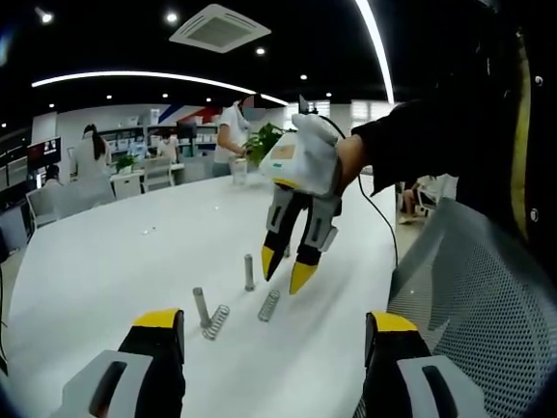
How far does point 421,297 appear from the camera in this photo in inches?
8.53

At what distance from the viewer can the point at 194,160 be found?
2931mm

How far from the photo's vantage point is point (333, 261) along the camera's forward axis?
1.254 ft

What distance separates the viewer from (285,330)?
0.720ft

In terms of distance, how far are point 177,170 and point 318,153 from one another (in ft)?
10.539

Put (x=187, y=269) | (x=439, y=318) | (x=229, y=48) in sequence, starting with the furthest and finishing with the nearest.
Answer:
(x=229, y=48), (x=187, y=269), (x=439, y=318)

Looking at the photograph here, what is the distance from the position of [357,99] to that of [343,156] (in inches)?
218.05

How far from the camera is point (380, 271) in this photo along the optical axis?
0.338 metres

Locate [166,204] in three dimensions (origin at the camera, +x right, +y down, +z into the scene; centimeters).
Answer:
(-47.5, -2.5, 77.5)

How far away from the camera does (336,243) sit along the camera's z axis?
0.456m

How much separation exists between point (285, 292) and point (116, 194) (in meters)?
2.930

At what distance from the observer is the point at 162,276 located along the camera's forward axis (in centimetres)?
31.0

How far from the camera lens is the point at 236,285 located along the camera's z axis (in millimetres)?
307

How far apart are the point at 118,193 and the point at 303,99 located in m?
2.740

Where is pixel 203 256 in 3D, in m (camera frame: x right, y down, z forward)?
(-0.153, 0.095, 0.388)

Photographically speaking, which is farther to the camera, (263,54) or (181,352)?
(263,54)

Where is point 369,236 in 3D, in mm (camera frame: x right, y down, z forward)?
(238, 69, 497)

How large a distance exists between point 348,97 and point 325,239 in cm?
566.2

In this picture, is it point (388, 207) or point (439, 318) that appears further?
point (388, 207)

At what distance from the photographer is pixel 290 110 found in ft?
17.637

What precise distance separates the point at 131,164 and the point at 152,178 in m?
0.740

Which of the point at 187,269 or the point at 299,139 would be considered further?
the point at 187,269

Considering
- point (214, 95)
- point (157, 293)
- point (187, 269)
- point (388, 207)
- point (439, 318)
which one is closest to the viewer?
point (439, 318)
